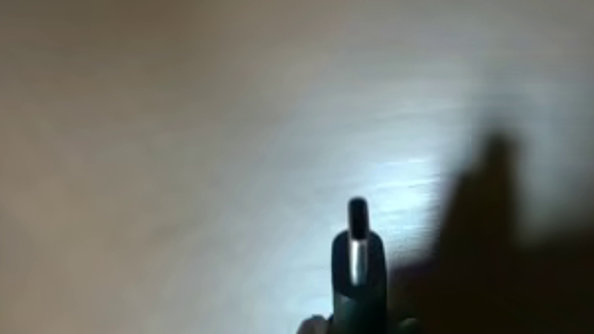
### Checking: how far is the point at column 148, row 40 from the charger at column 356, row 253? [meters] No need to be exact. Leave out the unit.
0.06

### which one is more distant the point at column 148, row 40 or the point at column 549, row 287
point at column 148, row 40

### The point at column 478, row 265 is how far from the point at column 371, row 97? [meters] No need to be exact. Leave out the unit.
0.03

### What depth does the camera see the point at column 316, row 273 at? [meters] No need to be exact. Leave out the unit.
0.11

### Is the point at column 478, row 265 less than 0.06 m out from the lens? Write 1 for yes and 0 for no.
0

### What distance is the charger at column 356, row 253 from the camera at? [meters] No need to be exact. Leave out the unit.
0.08

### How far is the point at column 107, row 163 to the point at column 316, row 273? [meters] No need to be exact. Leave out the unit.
0.05

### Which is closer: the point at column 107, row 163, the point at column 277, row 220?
point at column 277, row 220

